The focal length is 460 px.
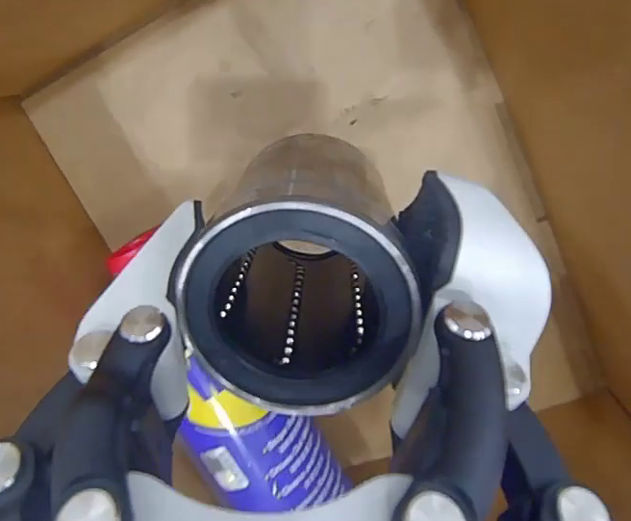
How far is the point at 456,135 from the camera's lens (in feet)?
0.730

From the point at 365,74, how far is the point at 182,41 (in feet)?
0.295

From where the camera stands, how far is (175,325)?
0.316ft

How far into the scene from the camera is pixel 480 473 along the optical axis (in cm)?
7.0

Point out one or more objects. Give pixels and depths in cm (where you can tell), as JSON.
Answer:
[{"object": "blue spray can", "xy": [270, 449], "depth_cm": 23.0}, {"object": "box floor", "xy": [298, 37], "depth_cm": 20.5}, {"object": "red cap", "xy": [127, 254]}]

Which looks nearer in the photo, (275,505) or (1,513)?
(1,513)

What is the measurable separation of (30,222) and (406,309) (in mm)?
186

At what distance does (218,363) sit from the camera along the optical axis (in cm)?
10.0

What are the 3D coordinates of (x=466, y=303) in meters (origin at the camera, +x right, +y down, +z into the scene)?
(0.029, 0.008, 0.090)

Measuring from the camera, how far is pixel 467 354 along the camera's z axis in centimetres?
8.3

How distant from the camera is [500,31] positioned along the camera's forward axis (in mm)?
178

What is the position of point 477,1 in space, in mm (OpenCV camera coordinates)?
(69, -109, 183)

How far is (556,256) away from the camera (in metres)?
0.247

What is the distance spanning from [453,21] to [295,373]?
17.9 centimetres

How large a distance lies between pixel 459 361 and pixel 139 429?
57mm

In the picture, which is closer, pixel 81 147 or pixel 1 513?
pixel 1 513

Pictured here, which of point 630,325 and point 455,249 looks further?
point 630,325

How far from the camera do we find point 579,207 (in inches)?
7.54
